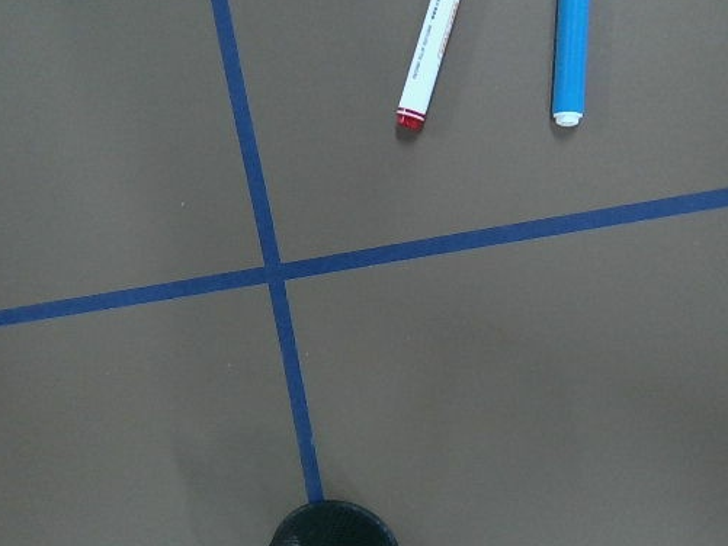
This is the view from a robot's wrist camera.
- So how far away from us is the spot at pixel (682, 462) in this picture, in m? Roughly is fine. Return JSON.
- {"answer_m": 0.36}
- Does the spot at pixel (292, 188) fall at a range of less than 0.3 meters from the camera? Return JSON.
- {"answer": false}
- I need the actual distance from the spot at pixel (234, 129) to the spot at pixel (292, 188), not the on-screen one. [m] Roughly is fine. Return JSON.
- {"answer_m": 0.05}
